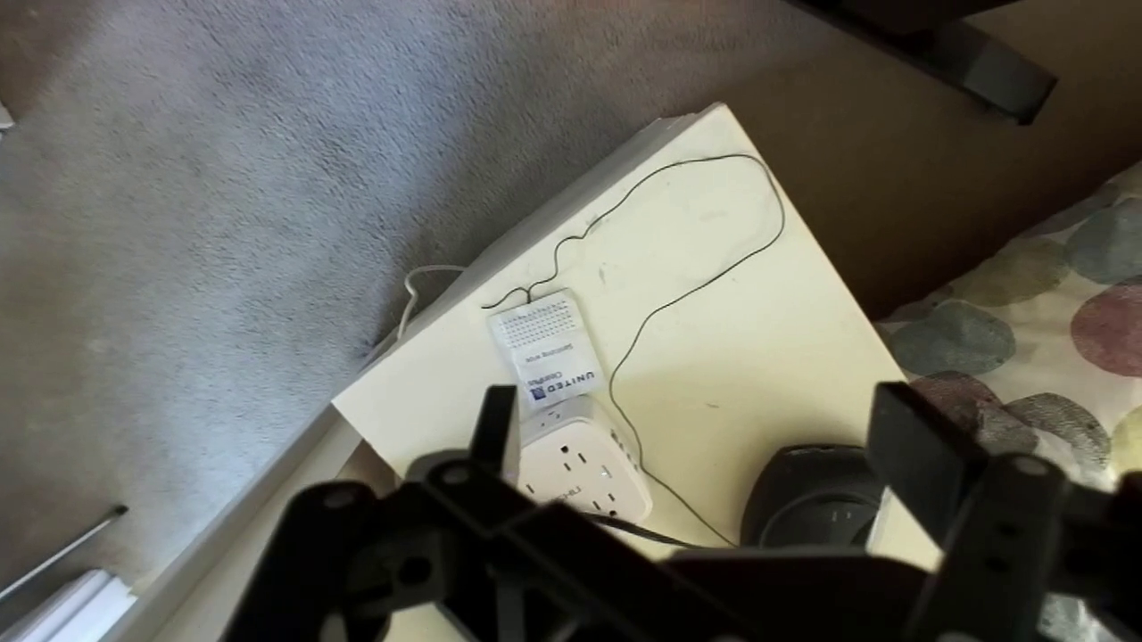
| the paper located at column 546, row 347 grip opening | 0.062 m |
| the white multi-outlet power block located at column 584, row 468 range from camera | 0.465 m |
